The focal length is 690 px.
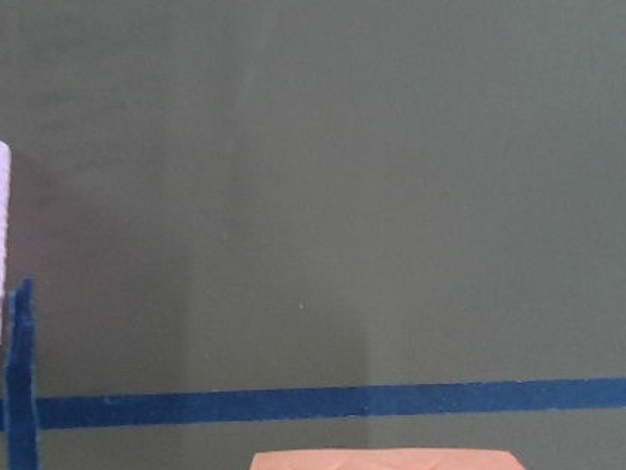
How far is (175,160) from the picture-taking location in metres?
0.219

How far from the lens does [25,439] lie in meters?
0.212

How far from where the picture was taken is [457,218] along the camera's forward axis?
0.722 ft

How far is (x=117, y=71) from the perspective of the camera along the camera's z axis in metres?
0.219

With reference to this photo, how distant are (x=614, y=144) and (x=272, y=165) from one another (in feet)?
0.365

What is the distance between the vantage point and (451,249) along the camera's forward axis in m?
0.219

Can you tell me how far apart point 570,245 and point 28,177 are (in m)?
0.172

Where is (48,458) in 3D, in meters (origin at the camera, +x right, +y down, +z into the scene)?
(-0.082, 0.069, 0.212)

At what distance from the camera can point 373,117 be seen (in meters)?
0.221

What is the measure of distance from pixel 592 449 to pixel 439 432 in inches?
2.01

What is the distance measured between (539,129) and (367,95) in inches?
2.23

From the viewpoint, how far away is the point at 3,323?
0.214m

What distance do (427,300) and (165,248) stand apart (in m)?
0.084

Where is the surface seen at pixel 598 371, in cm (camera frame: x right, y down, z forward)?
(9.3, 4.4, 21.8)

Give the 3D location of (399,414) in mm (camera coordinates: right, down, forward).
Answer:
(28, 57, 216)

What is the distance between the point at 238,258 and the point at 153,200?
0.032 meters

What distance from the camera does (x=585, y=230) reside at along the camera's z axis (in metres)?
0.221

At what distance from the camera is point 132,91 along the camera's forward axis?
21.9 cm
